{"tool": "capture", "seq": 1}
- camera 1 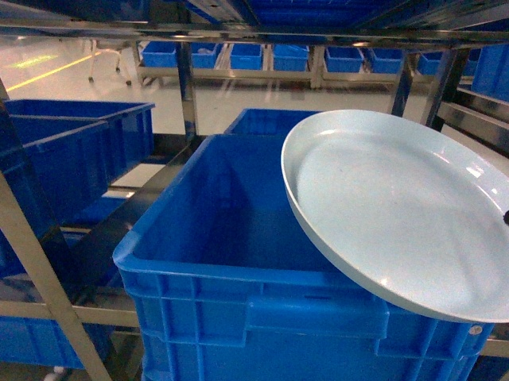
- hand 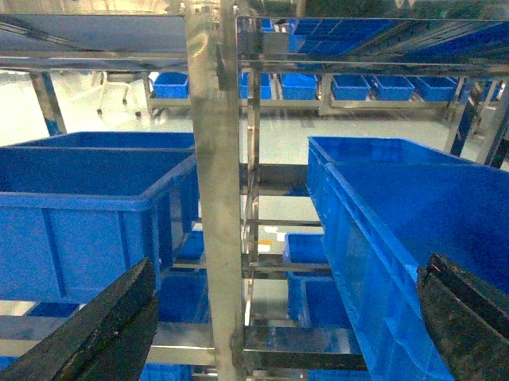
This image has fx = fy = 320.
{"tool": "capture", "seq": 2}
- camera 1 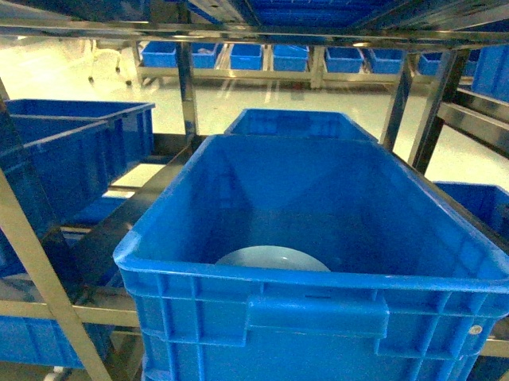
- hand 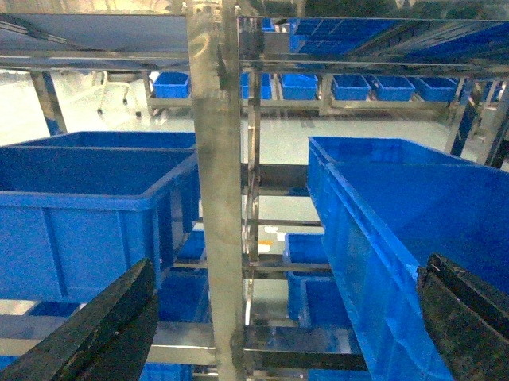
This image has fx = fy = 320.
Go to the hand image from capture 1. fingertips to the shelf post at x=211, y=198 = 8.0 inches.
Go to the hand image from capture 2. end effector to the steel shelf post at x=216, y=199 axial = 7.1 inches.
